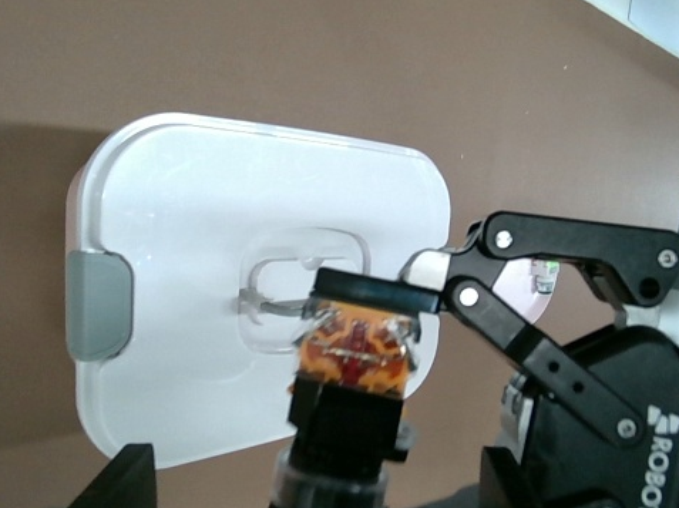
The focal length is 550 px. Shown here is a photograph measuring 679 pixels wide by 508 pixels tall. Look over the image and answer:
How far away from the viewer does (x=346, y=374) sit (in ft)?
0.524

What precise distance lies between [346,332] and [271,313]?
0.224 m

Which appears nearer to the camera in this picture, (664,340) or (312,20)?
(664,340)

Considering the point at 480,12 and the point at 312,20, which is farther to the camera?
the point at 480,12

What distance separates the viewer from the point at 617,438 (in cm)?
15.7

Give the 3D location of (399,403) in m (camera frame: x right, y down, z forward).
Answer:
(0.017, 0.044, 0.159)

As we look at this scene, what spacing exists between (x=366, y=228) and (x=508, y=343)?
11.52 inches

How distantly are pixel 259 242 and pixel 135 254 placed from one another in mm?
88

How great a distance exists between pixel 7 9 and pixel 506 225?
413 mm

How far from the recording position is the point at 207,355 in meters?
0.379

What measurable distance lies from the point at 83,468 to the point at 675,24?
1.324 meters

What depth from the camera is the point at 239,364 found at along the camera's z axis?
1.306 feet

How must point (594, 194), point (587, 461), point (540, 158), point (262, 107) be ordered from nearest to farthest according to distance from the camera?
point (587, 461)
point (262, 107)
point (540, 158)
point (594, 194)

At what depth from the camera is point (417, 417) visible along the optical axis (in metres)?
0.772

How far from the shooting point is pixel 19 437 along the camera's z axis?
0.451m

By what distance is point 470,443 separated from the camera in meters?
0.865

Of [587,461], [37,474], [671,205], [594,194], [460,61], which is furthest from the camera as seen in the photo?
[671,205]

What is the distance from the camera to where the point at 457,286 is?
6.94 inches

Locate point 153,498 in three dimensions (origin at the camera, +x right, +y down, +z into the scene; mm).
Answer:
(-53, 69, 154)

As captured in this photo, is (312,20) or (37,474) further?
(312,20)

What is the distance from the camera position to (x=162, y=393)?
36.0 cm

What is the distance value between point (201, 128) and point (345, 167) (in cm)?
12.3

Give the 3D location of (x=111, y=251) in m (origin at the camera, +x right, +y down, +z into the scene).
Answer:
(-0.135, -0.002, 0.330)
